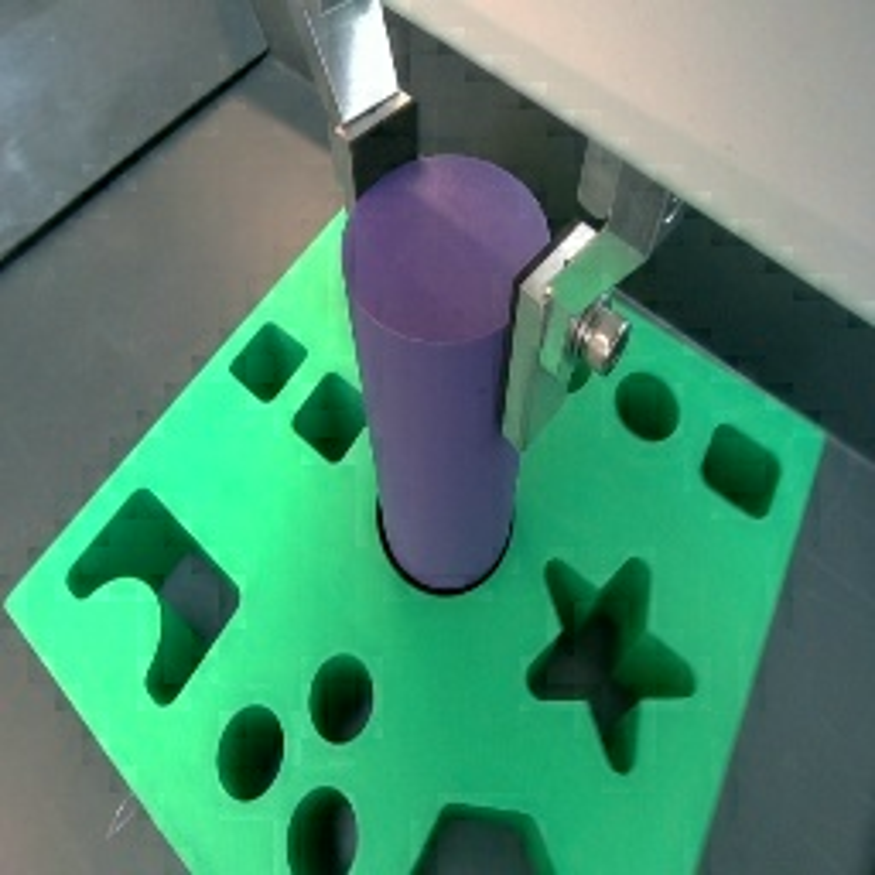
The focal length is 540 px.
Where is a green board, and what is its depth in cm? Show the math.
Position in the image: (664, 497)
Endpoints: (96, 493), (745, 696)
Size in the image = √((745 − 96)² + (696 − 493)²) = 680 px
Actual size ≈ 24.6 cm
Distance = focal length × actual size ÷ size in the image = 540 × 24.6 ÷ 680 = 19.5 cm
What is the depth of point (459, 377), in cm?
12.0
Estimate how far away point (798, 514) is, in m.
0.201
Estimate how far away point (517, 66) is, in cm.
8.0
